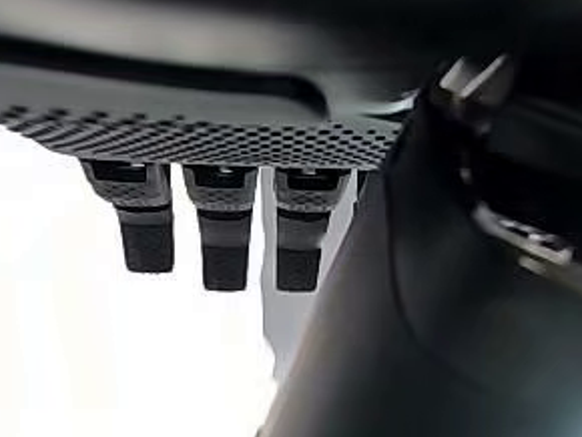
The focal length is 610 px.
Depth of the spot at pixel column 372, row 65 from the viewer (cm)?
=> Somewhere near 6 cm.
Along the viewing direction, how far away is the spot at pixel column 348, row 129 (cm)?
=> The depth is 8 cm.
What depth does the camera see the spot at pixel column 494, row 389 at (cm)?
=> About 6 cm.
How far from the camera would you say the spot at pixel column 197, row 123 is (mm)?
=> Maybe 82 mm.
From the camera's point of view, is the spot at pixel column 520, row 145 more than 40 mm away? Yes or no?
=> Yes
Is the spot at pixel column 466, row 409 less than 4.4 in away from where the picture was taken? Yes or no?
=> Yes
